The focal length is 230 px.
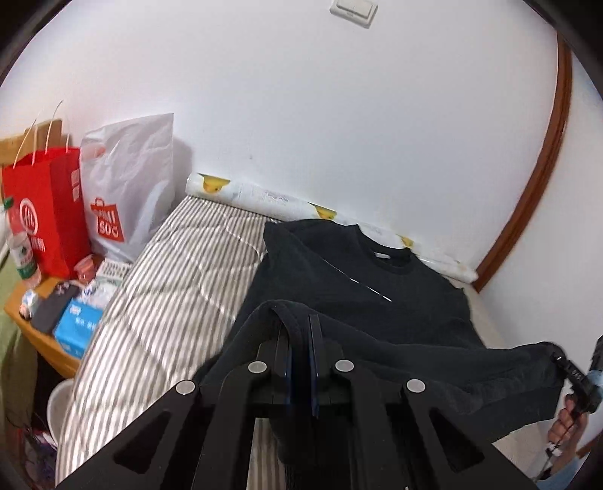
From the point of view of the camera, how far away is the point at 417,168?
19.02 inches

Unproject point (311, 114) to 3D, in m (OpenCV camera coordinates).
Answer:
(0.026, -0.298, 0.406)

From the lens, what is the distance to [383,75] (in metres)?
0.350

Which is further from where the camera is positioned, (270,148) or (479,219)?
(479,219)

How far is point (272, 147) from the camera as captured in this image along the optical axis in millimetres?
444

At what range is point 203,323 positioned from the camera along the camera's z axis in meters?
0.242

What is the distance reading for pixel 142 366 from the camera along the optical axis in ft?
0.566

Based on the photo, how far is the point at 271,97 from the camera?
37.8 cm

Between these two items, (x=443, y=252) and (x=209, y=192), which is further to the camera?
(x=443, y=252)

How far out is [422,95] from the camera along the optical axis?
370mm

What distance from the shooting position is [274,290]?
295 mm

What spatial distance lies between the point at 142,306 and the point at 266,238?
0.700 ft

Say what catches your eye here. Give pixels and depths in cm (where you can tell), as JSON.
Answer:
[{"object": "dark phone", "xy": [49, 313]}, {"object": "white plastic bag", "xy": [128, 189], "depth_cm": 33.6}, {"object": "red paper bag", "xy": [42, 219]}, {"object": "small wooden nightstand", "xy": [49, 339]}, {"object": "black sweatshirt", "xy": [362, 294], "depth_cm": 35.8}, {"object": "blue packet", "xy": [79, 320]}]

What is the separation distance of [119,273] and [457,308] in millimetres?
742

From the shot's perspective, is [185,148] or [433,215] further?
[433,215]

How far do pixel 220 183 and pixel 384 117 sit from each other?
0.378 metres

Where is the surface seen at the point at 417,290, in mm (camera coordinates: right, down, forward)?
(250, 62, 437)

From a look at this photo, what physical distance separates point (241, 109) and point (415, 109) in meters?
0.382
